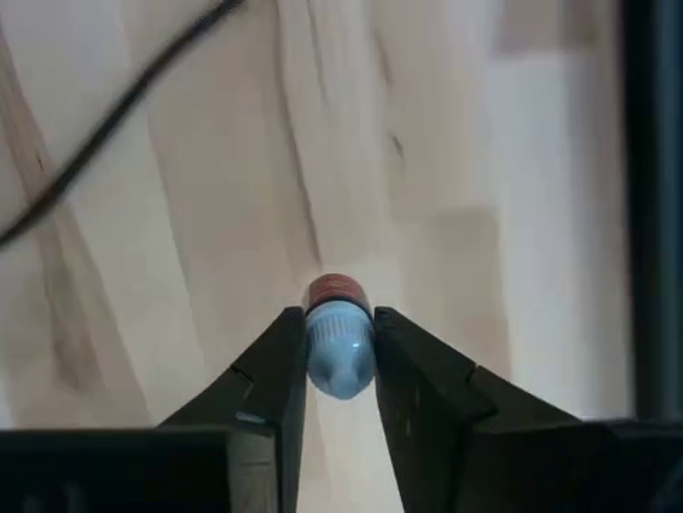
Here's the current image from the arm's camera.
Where along the depth axis is the tiny bottle at (336, 351), counting from the camera?
(A) 0.044 m
(B) 0.094 m
B
does the spot at pixel (84, 287) sit further than 0.088 m away from the lens
(A) No
(B) Yes
B
Which lies at a shorter distance from the camera: the spot at pixel (245, 381) or the spot at pixel (278, 289)?
(A) the spot at pixel (245, 381)
(B) the spot at pixel (278, 289)
A
Depth of the spot at pixel (558, 342) from the viewer?
(A) 0.386 m
(B) 0.210 m
B
Depth of the spot at pixel (118, 270) from the viewer?
(A) 0.327 m
(B) 0.181 m
(C) 0.590 m
B
the depth at the spot at pixel (56, 282)?
(A) 0.048 m
(B) 0.092 m
(C) 0.025 m
(D) 0.179 m
D
Give me the depth of the spot at pixel (157, 385).
(A) 0.100 m
(B) 0.193 m
B
